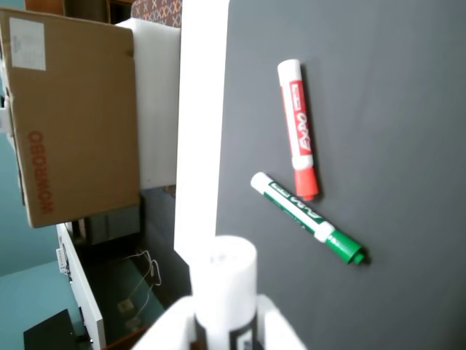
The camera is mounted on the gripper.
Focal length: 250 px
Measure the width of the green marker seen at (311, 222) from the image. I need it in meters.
0.016m
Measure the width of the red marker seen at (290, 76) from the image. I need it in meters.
0.018m
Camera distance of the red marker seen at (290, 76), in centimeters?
22.5cm
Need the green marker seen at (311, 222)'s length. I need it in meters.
0.126m
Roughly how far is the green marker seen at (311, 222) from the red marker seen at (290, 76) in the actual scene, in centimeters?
13.0cm
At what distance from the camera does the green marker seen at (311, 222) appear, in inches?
8.8in
